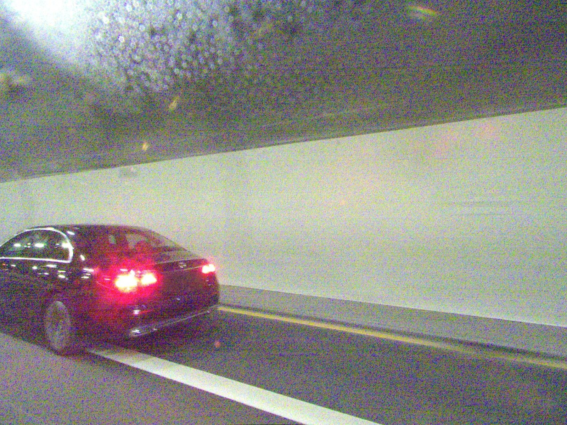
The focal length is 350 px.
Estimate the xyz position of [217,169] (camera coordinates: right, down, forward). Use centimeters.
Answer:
(-159, -98, 831)

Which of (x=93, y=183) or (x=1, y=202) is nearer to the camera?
(x=93, y=183)

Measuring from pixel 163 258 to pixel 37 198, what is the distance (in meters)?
11.9

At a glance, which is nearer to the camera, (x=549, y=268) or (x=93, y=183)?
(x=549, y=268)

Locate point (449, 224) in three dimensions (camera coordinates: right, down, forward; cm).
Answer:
(278, 19, 597)

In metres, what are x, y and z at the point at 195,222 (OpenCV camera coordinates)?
(-2.27, 0.26, 8.82)

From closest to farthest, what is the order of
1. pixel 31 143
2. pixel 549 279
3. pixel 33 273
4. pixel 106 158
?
pixel 33 273, pixel 549 279, pixel 106 158, pixel 31 143

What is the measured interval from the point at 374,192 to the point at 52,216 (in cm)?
1155

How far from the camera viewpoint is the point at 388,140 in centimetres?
626

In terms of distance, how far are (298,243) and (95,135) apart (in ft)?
22.6

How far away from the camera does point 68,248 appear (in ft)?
14.9

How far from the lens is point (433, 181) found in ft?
19.9

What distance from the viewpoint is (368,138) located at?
6.41 metres

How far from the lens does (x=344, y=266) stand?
6727mm

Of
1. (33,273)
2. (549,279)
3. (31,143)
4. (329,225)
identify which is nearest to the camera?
(33,273)

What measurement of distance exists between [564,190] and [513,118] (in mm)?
1234

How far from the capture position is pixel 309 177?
23.5 feet

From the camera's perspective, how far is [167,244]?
13.5 feet

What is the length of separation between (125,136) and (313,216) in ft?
19.0

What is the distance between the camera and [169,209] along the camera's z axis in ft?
30.4

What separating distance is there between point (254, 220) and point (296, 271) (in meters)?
1.56

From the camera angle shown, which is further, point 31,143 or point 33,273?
point 31,143

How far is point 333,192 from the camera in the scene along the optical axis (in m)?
6.96
